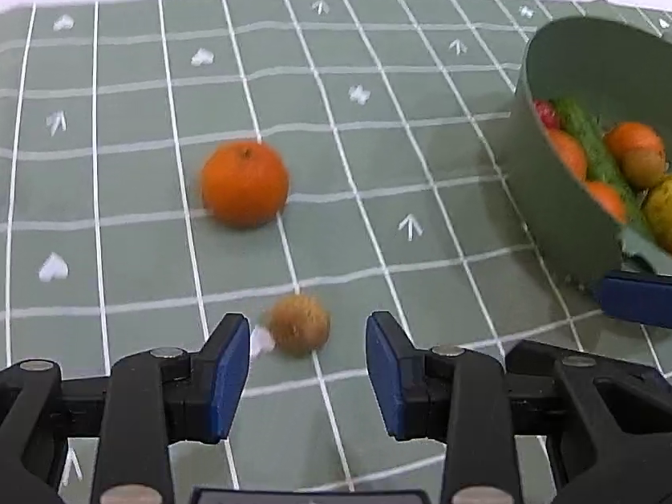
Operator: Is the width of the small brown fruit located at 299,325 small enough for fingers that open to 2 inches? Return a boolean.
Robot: true
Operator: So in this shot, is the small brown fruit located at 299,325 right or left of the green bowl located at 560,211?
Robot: left
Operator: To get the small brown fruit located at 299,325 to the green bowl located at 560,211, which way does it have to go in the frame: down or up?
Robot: up
